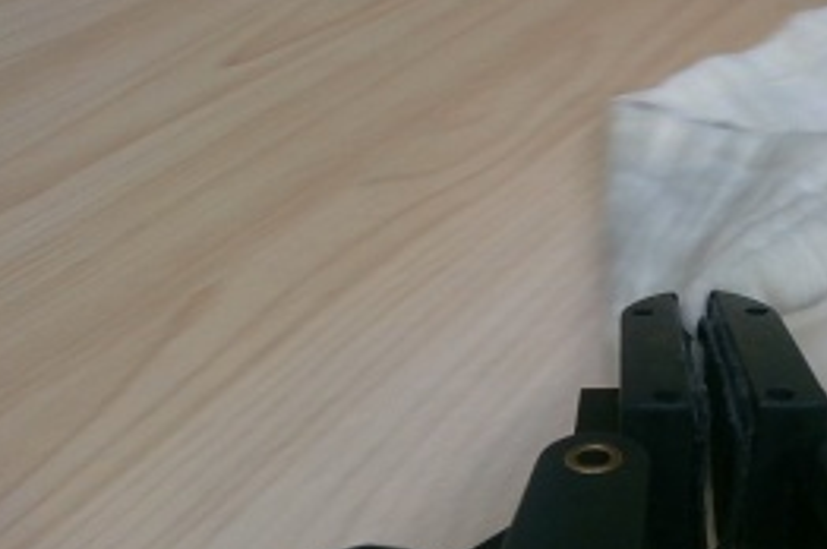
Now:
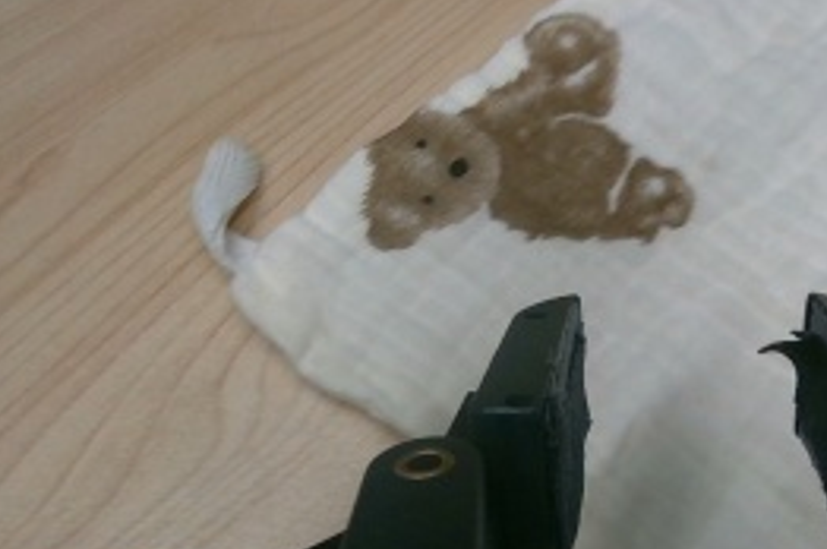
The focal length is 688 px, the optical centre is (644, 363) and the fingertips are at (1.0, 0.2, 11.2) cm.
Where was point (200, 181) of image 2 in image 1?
[339, 327]
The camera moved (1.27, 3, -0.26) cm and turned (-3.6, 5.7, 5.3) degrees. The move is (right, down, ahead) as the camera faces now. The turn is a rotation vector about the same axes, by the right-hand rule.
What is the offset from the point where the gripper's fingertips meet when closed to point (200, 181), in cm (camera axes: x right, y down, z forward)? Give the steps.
Same point in image 1: (339, 327)
Lens distortion: small
Without the rotation = (339, 327) rotated by (3.6, -5.7, -5.3) degrees = (247, 314)
Disparity in y = 314 − 181 = 133 px
Pixels from centre = 314 − 363 = -49 px
Depth = (focal length × move down − pixels from centre × move ahead) ÷ disparity = (688 × 3 − (-49) × (-0.26)) ÷ 133 = (2064 − 12.74) ÷ 133 = 2051.26 ÷ 133 = 15.4 cm
Right of the camera ≈ -10.1 cm
Down from the camera ≈ -4.1 cm
Offset = (right, down, depth) − fingertips = (-10.1, -4.1, 15.4) − (1.0, 0.2, 11.2) = (-11.1, -4.3, 4.2) cm
Would the fingertips close on that exact spot? no
